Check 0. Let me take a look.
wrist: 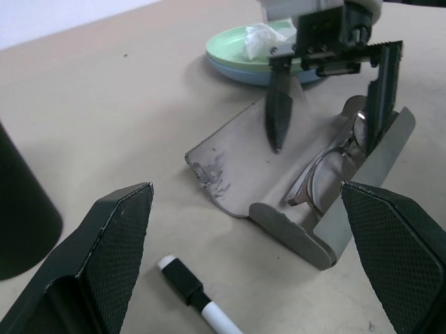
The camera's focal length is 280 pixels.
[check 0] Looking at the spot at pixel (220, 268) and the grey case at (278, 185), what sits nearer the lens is the spot at pixel (220, 268).
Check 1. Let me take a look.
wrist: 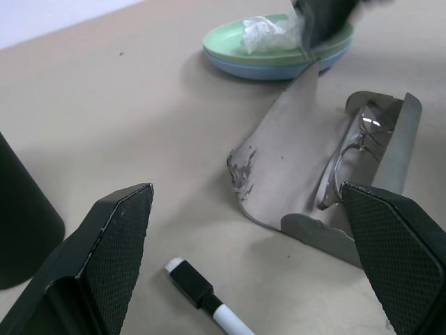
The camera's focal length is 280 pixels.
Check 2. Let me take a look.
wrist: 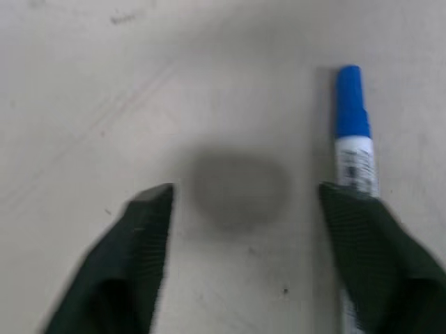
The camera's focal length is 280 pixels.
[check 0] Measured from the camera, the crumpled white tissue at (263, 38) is 33.0 centimeters away.
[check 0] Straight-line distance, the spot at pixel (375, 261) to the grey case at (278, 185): 13.0 centimeters.
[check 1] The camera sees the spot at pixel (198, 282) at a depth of 14.2 centimeters.
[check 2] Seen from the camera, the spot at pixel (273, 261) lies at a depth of 11.0 centimeters.
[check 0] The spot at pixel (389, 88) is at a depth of 18.1 centimeters.
